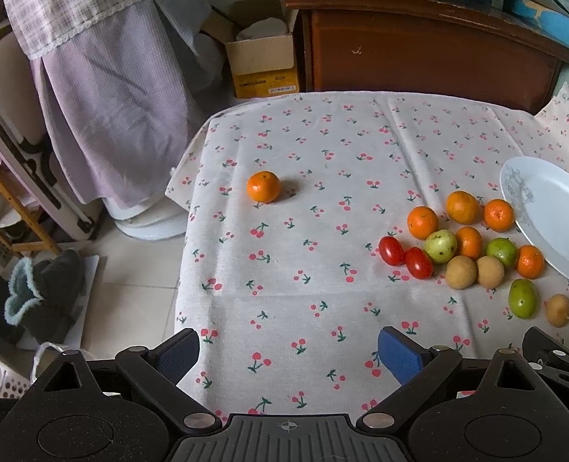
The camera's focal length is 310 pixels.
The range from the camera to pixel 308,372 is 8 inches.
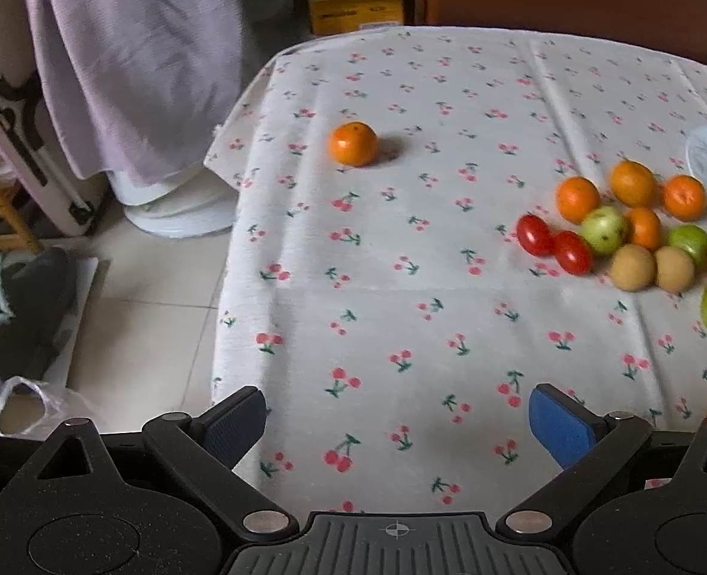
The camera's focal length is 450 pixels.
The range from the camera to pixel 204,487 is 3 inches.
